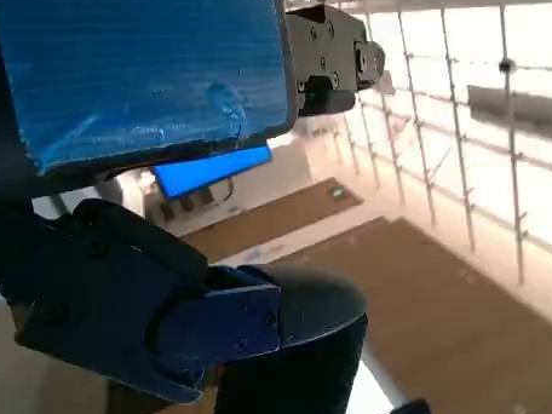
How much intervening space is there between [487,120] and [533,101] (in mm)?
410

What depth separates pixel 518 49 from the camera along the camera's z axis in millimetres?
2721

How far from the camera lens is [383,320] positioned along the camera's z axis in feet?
9.055

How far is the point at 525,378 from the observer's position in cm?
219.7

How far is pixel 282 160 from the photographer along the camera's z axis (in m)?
4.708

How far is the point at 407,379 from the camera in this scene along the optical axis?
2344 millimetres

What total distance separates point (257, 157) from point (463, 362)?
5.413ft

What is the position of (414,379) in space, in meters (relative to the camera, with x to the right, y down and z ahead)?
(0.693, 0.862, 2.334)

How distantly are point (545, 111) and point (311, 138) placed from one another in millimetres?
2818

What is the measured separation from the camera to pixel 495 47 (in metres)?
2.873

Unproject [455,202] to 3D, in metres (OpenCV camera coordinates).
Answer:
(1.442, -0.034, 3.749)

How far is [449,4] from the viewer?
305.9 cm

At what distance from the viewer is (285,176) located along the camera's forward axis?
4700 millimetres

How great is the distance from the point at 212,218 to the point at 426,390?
2.595 metres

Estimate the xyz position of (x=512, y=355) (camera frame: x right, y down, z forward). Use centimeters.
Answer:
(119.1, 74.7, 232.6)

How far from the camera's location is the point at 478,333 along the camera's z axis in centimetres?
250.3
